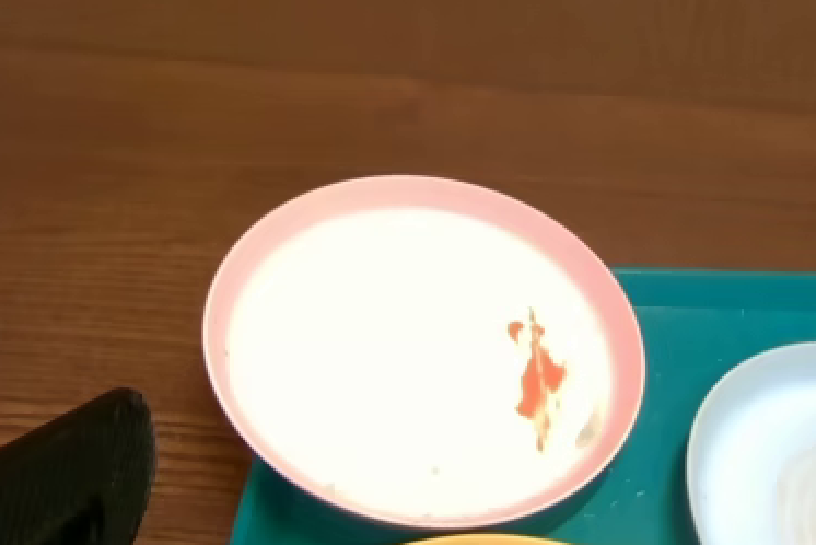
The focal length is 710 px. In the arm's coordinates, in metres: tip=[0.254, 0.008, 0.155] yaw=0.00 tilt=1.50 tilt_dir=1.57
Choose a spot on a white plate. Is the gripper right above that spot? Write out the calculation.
White plate: pixel (766, 430)
Spot straight below the gripper: below the image
Offset right in the image ≈ 0.126 m
Offset up in the image ≈ 0.137 m
Image right, in the arm's axes = (cos(yaw), sin(yaw)) = (cos(0.00), sin(0.00)) = (1.000, 0.000)
Image up, in the arm's axes = (-sin(yaw), cos(yaw)) = (0.000, 1.000)
Move = offset right · image right + offset up · image up = 0.126 · (1.000, 0.000) + 0.137 · (0.000, 1.000) = (0.126, 0.137) m
Target = tip + move = (0.254, 0.008) + (0.126, 0.137) = (0.380, 0.145) m
Length of the move = √(0.126² + 0.137²) = 0.186 m
Lined up (within 0.02 m)? 0.186 ≥ 0.02, so no
